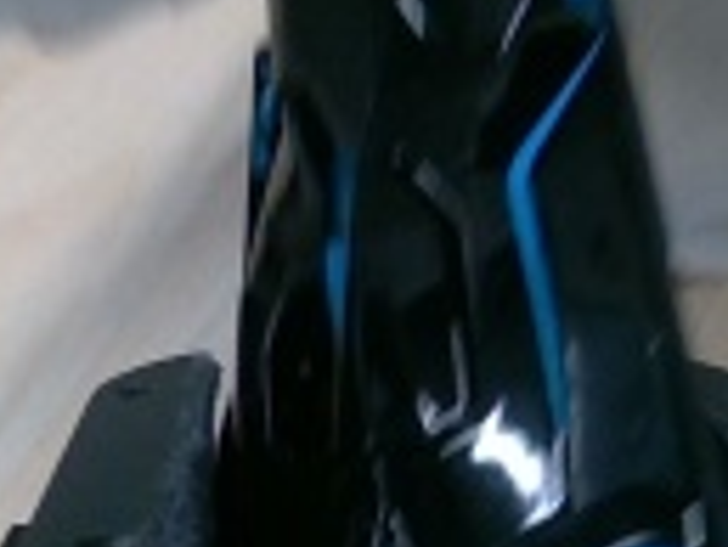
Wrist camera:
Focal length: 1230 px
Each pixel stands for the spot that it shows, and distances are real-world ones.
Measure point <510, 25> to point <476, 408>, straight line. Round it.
0.03 metres
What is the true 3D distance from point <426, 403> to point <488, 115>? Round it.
0.02 metres
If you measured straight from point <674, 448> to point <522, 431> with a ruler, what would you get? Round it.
0.01 metres
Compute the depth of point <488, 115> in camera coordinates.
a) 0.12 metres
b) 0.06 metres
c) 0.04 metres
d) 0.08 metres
d
